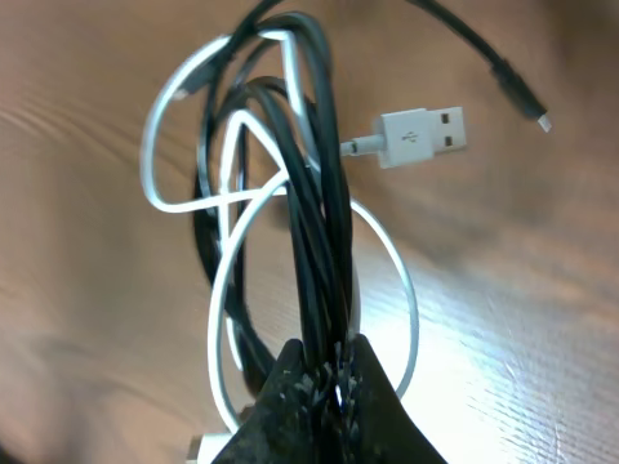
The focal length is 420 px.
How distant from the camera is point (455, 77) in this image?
21.6cm

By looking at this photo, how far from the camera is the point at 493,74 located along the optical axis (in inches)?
8.13

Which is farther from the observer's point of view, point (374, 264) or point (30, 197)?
point (30, 197)

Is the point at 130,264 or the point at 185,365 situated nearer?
the point at 185,365

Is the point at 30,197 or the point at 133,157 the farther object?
the point at 30,197

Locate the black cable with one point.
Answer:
[312, 193]

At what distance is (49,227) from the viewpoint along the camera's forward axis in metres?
0.440

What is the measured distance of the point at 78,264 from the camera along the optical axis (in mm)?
414

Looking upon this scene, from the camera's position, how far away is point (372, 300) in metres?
0.247

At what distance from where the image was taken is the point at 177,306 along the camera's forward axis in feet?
1.112

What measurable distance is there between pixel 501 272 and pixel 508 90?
0.296 ft

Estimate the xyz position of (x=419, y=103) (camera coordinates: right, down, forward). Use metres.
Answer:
(0.060, -0.070, 0.227)

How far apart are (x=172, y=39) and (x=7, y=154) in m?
0.293

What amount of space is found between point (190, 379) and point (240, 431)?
301 mm

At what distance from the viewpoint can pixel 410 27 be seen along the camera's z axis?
0.746 feet

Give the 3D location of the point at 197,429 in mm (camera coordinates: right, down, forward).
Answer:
(-89, 158, 334)

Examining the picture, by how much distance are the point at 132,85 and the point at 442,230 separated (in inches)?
11.32

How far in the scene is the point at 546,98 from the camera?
0.195 metres
